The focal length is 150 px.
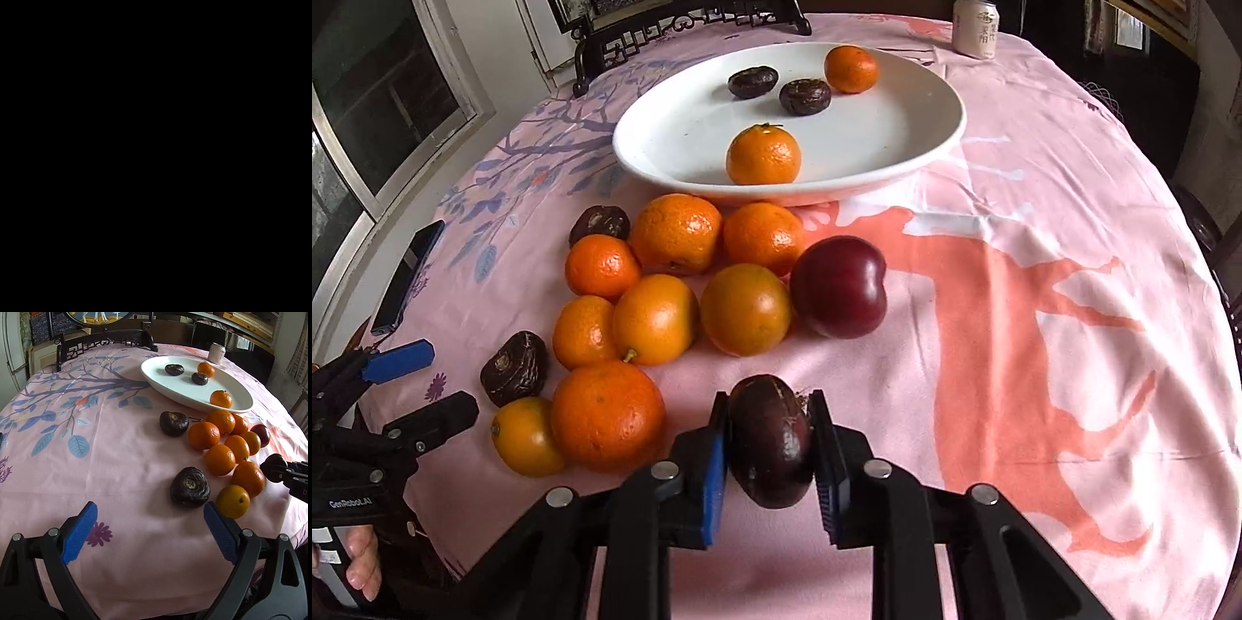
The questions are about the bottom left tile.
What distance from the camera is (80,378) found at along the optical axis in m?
0.28

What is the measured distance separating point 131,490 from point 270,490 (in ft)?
0.65

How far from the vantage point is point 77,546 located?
0.231 ft

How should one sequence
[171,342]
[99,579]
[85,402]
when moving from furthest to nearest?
[171,342] > [85,402] > [99,579]

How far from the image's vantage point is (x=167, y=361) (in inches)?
12.00

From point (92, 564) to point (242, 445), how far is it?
208mm

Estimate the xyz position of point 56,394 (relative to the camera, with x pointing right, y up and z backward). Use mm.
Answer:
(-211, 154, -237)

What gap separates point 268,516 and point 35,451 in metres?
0.33

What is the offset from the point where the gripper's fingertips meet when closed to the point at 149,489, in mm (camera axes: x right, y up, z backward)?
(-1, 8, -18)

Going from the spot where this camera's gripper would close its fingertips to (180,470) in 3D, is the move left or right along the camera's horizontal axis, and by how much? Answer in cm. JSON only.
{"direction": "right", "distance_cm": 3.2}

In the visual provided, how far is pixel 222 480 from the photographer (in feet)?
0.53

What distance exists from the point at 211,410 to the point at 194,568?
0.677 feet

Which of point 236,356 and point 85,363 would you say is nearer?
point 85,363

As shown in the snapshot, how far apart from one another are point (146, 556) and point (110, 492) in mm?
72

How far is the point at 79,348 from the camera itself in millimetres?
346

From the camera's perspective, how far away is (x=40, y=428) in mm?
181

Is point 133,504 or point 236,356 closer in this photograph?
point 133,504

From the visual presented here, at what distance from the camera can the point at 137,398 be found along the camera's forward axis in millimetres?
233

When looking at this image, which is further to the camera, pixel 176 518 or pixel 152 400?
pixel 152 400

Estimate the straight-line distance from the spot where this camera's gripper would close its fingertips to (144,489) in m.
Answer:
0.02

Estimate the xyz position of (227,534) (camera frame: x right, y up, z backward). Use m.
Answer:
(0.044, -0.041, -0.073)

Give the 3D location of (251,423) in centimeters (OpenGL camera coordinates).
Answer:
(20.4, 8.7, -24.3)

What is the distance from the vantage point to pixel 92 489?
14.1 cm

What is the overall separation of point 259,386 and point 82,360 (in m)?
0.64

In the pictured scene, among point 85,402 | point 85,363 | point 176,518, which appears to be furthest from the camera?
point 85,363

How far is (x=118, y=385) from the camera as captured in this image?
0.26 m

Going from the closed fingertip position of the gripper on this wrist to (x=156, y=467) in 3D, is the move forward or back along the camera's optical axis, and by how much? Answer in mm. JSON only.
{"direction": "forward", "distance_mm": 33}
